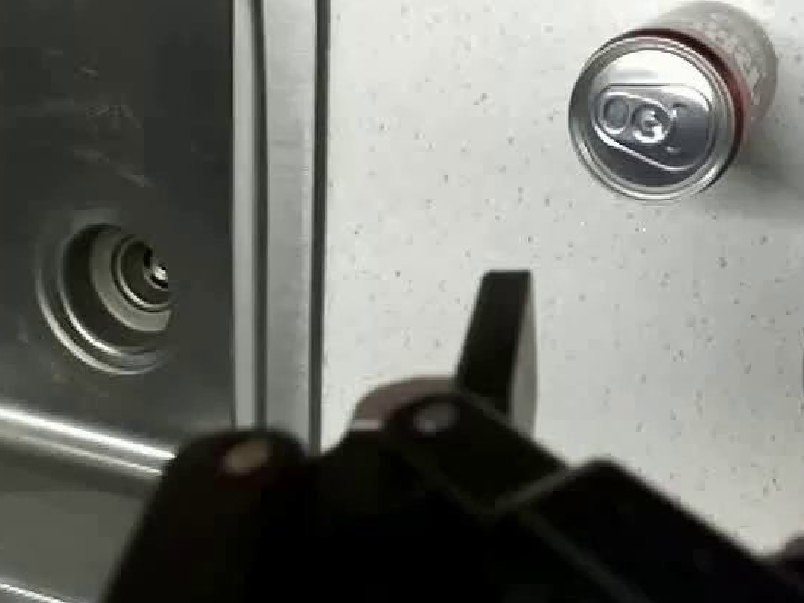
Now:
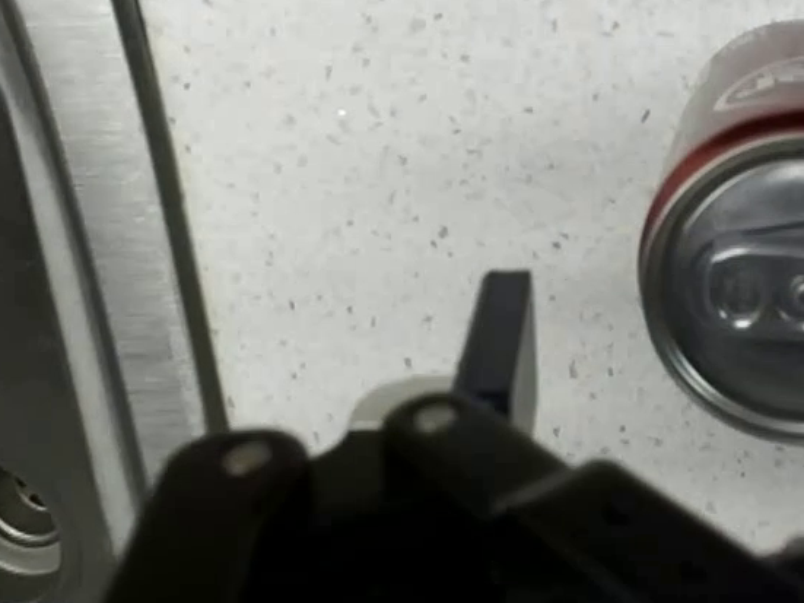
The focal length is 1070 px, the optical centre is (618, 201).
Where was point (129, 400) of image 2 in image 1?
[267, 172]
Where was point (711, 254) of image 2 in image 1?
[607, 92]
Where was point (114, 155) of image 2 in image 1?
[294, 12]
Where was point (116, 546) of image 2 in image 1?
[236, 271]
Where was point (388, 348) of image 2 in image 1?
[436, 165]
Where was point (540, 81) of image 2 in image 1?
[559, 12]
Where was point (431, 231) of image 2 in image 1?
[476, 95]
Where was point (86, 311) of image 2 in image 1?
[254, 109]
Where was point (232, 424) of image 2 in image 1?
[329, 199]
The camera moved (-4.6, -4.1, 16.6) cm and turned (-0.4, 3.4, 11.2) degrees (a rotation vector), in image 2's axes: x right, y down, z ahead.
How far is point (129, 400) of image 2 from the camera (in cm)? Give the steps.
Same point in image 1: (267, 172)
Lens distortion: small
Without the rotation = (267, 172) rotated by (0.4, -3.4, -11.2) degrees = (196, 240)
Disparity in y = 240 - 400 = -160 px
Pixels from centre = 240 - 201 = 39 px
Depth = (focal length * move down - pixels from centre * move ahead) / disparity = (1070 * (-4.1) - 39 * 16.6) / (-160) = (-4387 - 647.4) / (-160) = -5034.4 / (-160) = 31.5 cm
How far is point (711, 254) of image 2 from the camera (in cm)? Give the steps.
Same point in image 1: (607, 92)
Lens distortion: small
Without the rotation = (607, 92) rotated by (0.4, -3.4, -11.2) degrees = (522, 95)
Disparity in x = 522 - 711 = -189 px
Pixels from centre = 522 - 618 = -96 px
Depth = (focal length * move right - pixels from centre * move ahead) / disparity = (1070 * (-4.6) - (-96) * 16.6) / (-189) = (-4922 - (-1593.6)) / (-189) = -3328.4 / (-189) = 17.6 cm
